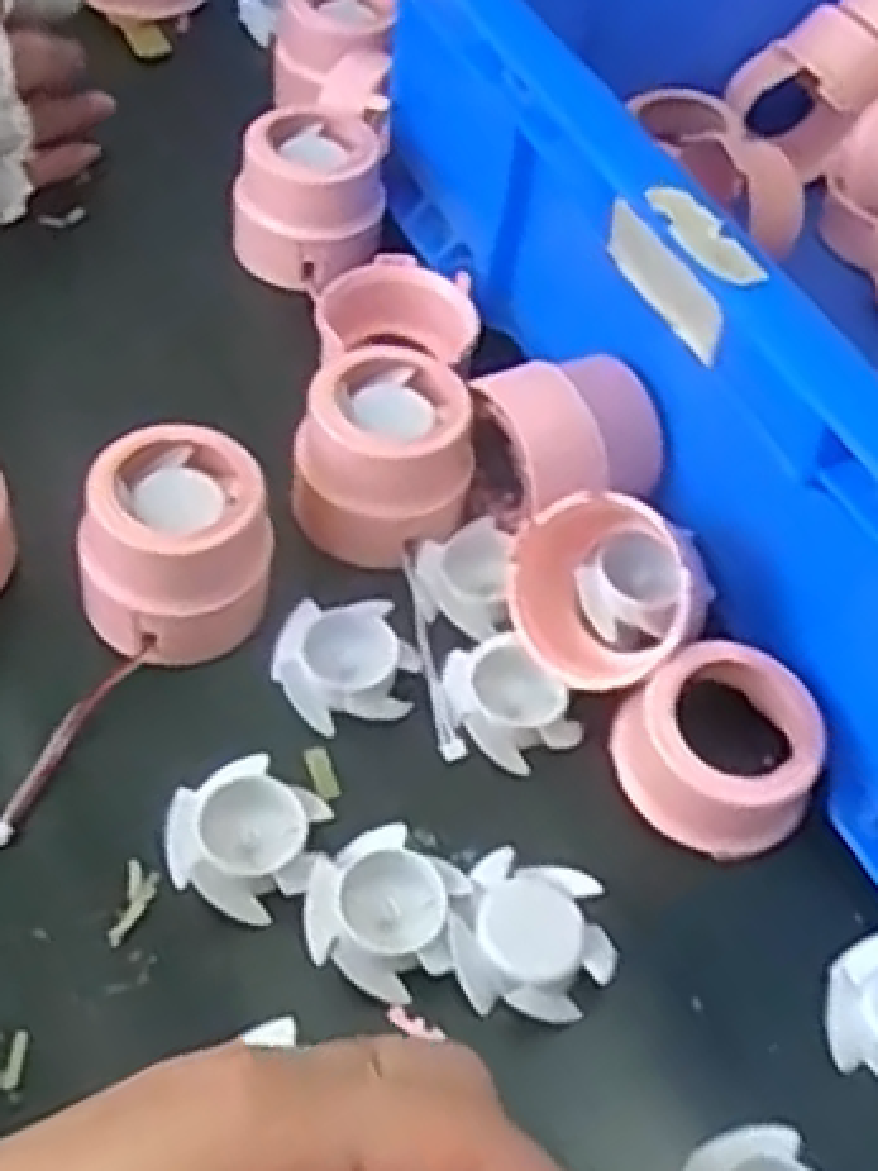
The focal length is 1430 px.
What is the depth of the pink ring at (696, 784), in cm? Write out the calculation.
Opposite edges: (718, 639), (718, 861)
Actual span ≈ 6.1 cm
Span in the image = 861 - 639 = 222 px
Distance = focal length × actual span / span in the image = 1430 × 6.1 / 222 = 39.3 cm
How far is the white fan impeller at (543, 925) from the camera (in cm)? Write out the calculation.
Opposite edges: (547, 865), (547, 1024)
Actual span ≈ 4.0 cm
Span in the image = 1024 - 865 = 159 px
Distance = focal length × actual span / span in the image = 1430 × 4.0 / 159 = 36.0 cm
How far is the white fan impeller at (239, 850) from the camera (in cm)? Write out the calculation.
Opposite edges: (266, 754), (188, 890)
Actual span ≈ 4.0 cm
Span in the image = √((266 - 188)² + (890 - 754)²) = 157 px
Distance = focal length × actual span / span in the image = 1430 × 4.0 / 157 = 36.4 cm
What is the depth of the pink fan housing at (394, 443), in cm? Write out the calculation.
Opposite edges: (383, 344), (383, 568)
Actual span ≈ 7.0 cm
Span in the image = 568 - 344 = 224 px
Distance = focal length × actual span / span in the image = 1430 × 7.0 / 224 = 44.7 cm
